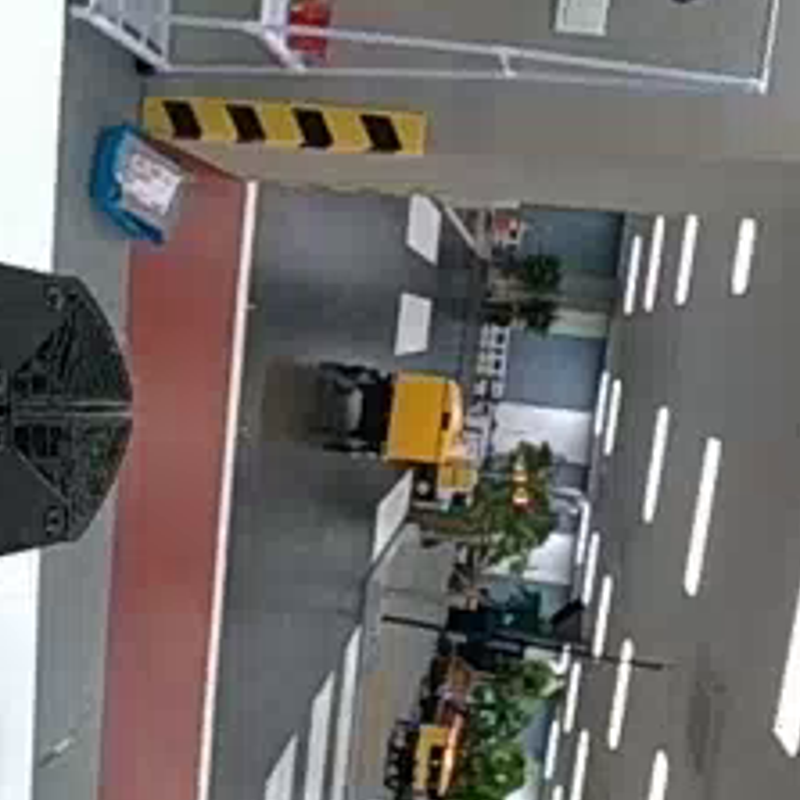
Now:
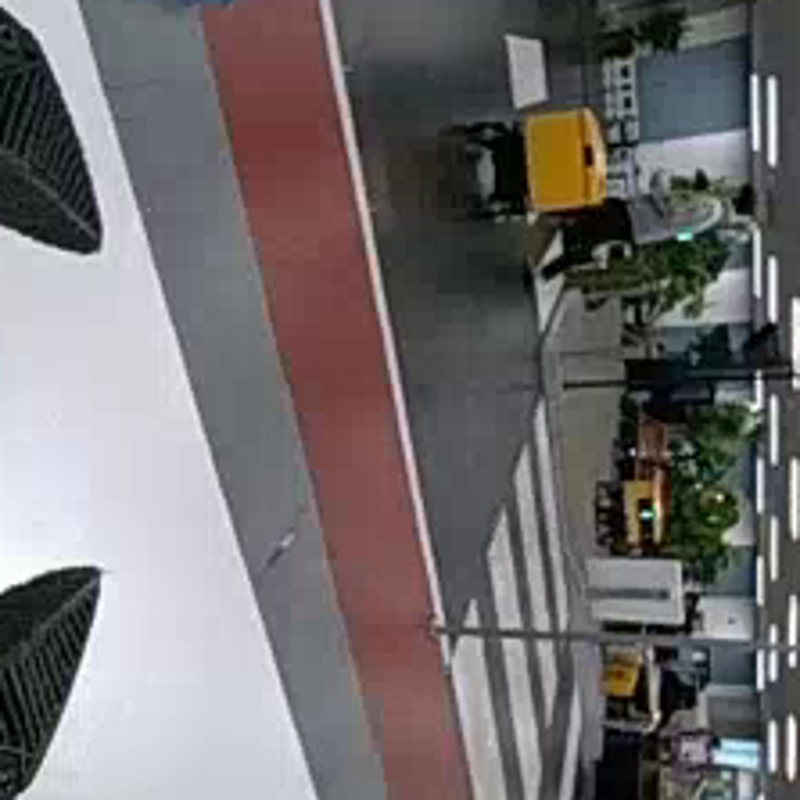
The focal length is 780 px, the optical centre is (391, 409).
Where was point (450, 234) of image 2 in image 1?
[307, 459]
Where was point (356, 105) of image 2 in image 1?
[251, 330]
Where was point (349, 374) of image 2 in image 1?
[174, 580]
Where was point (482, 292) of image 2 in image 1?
[324, 517]
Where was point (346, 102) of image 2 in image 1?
[242, 330]
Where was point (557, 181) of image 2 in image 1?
[414, 434]
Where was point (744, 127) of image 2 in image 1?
[591, 413]
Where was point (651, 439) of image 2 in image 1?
[458, 682]
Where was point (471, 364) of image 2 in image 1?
[297, 583]
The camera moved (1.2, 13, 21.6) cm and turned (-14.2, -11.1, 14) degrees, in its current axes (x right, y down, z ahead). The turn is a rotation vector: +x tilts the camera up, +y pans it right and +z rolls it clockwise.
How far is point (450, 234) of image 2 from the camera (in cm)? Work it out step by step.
Match in image 1: (307, 459)
Lens distortion: small
Without the rotation = (307, 459) rotated by (14.2, 11.1, -14) degrees = (449, 266)
Shift in y = 266 - 234 = 32 px
Pixels from centre = 266 - 409 = -143 px
Depth = (focal length * move down - pixels from centre * move ahead) / shift = (780 * 13 - (-143) * 21.6) / 32 = (10140 - (-3088.8)) / 32 = 13228.8 / 32 = 413.4 cm
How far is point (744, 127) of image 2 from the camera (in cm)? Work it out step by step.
Match in image 1: (591, 413)
Lens distortion: small
Without the rotation = (591, 413) rotated by (14.2, 11.1, -14) degrees = (743, 135)
Shift in y = 135 - 127 = 8 px, too small to triangulate
Estimated depth ≈ 1373.5 cm
